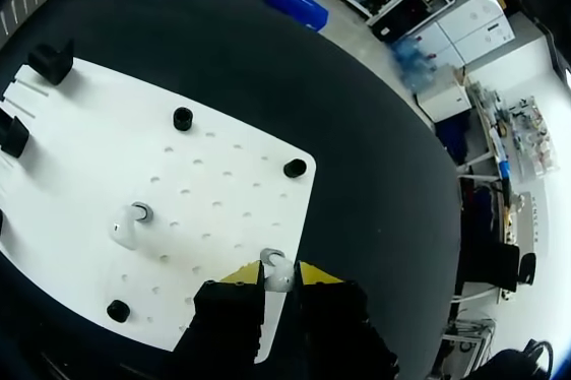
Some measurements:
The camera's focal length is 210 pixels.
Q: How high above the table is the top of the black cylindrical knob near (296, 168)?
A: 0.7 inches
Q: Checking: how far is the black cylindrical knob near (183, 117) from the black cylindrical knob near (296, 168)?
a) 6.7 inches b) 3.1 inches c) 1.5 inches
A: b
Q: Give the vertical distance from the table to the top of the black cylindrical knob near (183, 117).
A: 0.7 inches
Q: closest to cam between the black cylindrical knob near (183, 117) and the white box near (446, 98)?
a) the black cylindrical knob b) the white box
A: a
